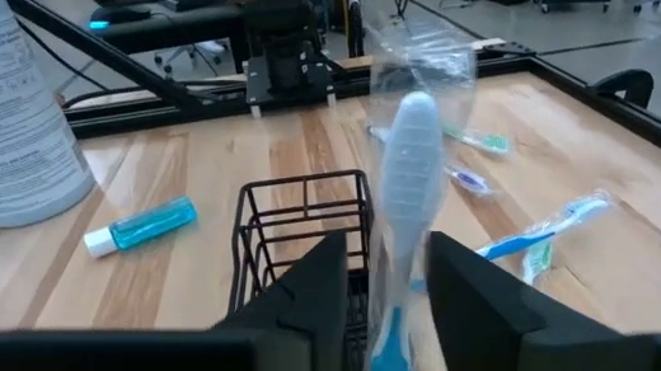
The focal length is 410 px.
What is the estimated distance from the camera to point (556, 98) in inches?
20.84

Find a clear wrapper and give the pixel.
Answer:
[411,163]

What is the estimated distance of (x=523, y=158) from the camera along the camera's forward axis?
42.2 centimetres

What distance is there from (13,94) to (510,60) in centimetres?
61.5

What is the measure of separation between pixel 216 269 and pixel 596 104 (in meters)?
0.475

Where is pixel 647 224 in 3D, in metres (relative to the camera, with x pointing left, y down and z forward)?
(-0.259, 0.032, 0.324)

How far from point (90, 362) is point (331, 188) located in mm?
378

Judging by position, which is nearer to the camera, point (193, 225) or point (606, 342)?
point (606, 342)

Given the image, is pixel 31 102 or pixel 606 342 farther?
pixel 31 102

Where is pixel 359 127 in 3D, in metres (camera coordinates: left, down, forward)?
(-0.036, -0.073, 0.518)

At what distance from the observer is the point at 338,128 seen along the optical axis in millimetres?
520

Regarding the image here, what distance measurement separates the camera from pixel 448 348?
87mm

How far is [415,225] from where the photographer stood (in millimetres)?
104

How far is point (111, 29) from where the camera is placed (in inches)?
33.49

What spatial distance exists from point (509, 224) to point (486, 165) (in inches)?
3.67

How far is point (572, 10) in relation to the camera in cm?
395.3

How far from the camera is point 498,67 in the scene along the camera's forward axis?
614 mm
